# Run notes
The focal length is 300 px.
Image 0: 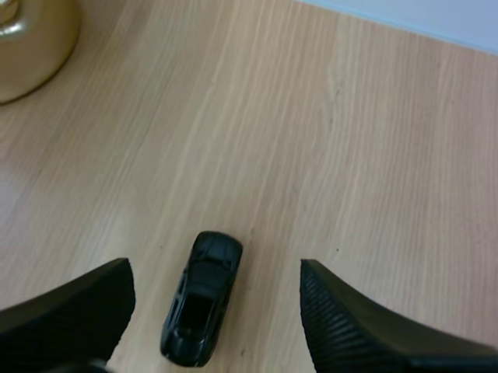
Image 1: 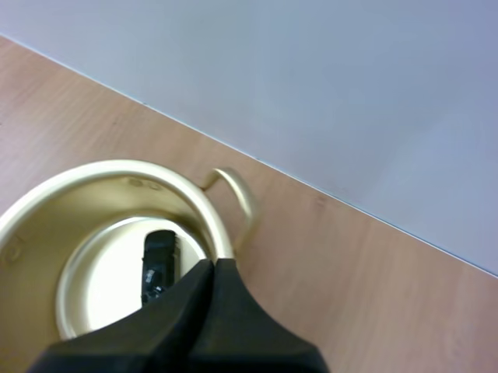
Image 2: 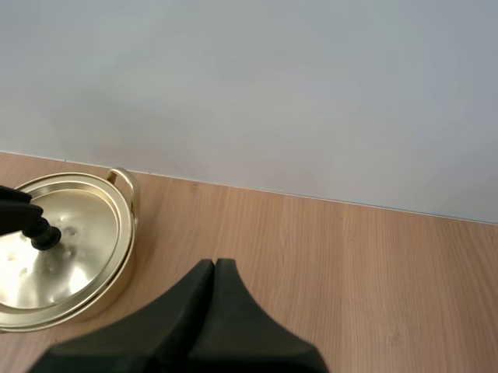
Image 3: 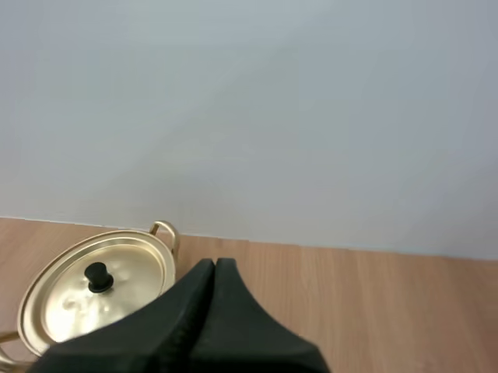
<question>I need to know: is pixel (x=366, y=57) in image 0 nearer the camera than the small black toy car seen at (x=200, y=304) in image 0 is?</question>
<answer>Nope</answer>
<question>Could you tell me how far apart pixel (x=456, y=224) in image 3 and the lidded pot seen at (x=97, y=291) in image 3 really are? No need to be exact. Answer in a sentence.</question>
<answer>The distance of pixel (x=456, y=224) in image 3 from the lidded pot seen at (x=97, y=291) in image 3 is about 0.47 m.</answer>
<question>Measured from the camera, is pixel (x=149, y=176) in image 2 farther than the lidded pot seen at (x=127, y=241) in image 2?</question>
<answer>Yep</answer>
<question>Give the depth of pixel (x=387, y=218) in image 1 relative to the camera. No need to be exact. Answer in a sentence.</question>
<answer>Pixel (x=387, y=218) in image 1 has a depth from the camera of 0.26 m.</answer>
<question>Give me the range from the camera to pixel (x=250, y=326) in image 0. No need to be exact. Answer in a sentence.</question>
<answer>Along the camera's viewing axis, pixel (x=250, y=326) in image 0 is 0.17 m out.</answer>
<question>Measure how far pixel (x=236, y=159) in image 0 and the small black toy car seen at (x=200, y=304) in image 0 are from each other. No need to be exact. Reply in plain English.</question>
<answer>Straight-line distance, pixel (x=236, y=159) in image 0 to the small black toy car seen at (x=200, y=304) in image 0: 0.09 m.</answer>
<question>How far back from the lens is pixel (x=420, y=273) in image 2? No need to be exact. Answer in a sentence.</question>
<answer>The camera sees pixel (x=420, y=273) in image 2 at a depth of 0.37 m.</answer>
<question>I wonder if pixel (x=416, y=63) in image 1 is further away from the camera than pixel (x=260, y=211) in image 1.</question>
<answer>Nope</answer>
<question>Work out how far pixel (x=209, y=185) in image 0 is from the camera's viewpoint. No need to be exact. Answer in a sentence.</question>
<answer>Relative to the camera, pixel (x=209, y=185) in image 0 sits at a depth of 0.19 m.</answer>
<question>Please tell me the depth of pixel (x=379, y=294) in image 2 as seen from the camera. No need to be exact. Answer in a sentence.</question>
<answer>The camera sees pixel (x=379, y=294) in image 2 at a depth of 0.36 m.</answer>
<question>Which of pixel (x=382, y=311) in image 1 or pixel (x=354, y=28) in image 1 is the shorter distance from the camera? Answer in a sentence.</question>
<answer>In the depth comparison of pixel (x=382, y=311) in image 1 and pixel (x=354, y=28) in image 1, the closer one is pixel (x=354, y=28) in image 1.</answer>
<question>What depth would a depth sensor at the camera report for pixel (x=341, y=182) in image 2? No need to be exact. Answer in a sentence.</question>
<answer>Looking through the camera, pixel (x=341, y=182) in image 2 is about 0.39 m away.</answer>
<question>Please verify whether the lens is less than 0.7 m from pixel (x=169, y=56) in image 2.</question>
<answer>Yep</answer>
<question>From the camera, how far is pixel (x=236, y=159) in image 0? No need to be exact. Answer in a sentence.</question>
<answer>The image puts pixel (x=236, y=159) in image 0 at a depth of 0.20 m.</answer>
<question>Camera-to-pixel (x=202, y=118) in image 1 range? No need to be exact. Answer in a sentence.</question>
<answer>Pixel (x=202, y=118) in image 1 sits 0.29 m from the camera.</answer>
